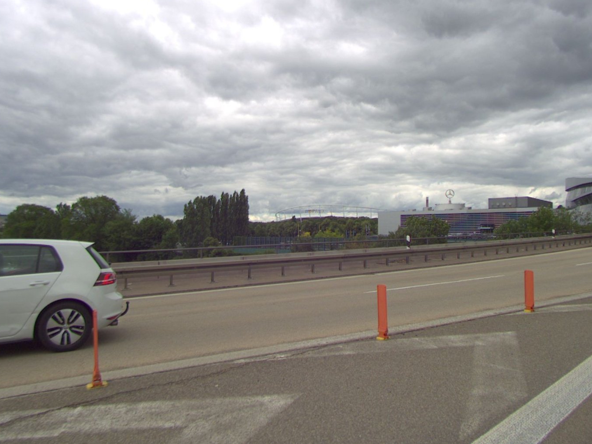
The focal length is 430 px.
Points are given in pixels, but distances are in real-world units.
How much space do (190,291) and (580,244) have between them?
1146 inches

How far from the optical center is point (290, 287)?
12.3 meters

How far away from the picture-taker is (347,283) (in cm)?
1273

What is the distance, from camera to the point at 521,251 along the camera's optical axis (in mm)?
24635

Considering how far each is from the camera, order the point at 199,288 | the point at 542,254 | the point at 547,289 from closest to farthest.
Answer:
1. the point at 547,289
2. the point at 199,288
3. the point at 542,254

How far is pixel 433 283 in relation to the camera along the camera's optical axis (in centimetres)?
1182

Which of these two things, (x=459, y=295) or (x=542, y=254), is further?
(x=542, y=254)

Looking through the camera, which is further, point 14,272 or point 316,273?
point 316,273

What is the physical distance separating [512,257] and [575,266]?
503cm

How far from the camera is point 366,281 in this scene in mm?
13039

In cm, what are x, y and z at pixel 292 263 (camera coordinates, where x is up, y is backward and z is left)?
(-136, -1495, 14)

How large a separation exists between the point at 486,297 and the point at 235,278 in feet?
25.5

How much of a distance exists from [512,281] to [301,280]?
235 inches

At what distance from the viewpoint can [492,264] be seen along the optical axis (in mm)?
18171

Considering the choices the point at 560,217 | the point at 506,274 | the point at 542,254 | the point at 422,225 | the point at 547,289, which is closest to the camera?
the point at 547,289

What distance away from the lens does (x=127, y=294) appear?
11.5m

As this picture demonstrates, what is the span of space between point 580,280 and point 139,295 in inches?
454

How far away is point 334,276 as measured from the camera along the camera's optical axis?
15304 millimetres

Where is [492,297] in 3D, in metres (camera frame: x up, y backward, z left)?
(-1.47, -9.04, -3.99)

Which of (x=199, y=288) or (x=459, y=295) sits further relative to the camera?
(x=199, y=288)

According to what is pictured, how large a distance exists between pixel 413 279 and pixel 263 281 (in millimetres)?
4616

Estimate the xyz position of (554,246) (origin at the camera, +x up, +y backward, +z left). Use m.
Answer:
(-1.50, -28.89, -16.67)

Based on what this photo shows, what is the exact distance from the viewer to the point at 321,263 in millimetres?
17390
